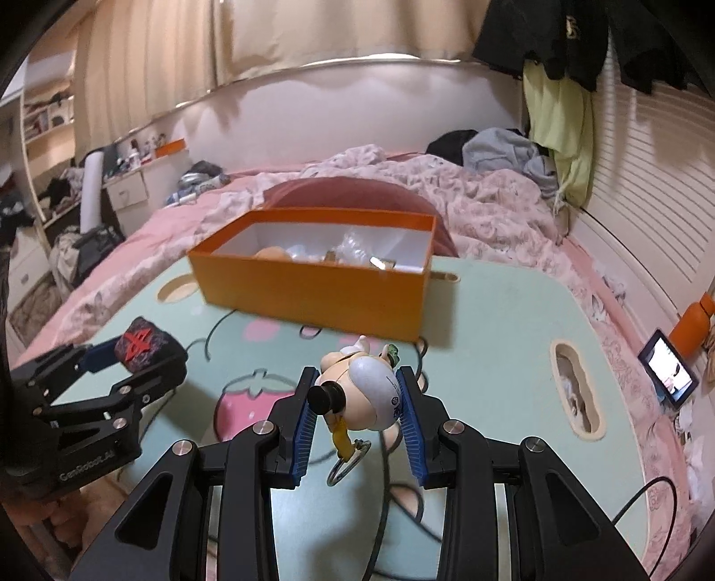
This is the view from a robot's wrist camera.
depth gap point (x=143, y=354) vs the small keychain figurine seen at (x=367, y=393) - 0.033 m
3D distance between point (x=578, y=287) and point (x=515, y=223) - 0.205 m
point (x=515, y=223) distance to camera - 0.518 m
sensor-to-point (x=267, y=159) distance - 1.280 m
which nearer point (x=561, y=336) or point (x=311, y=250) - point (x=561, y=336)
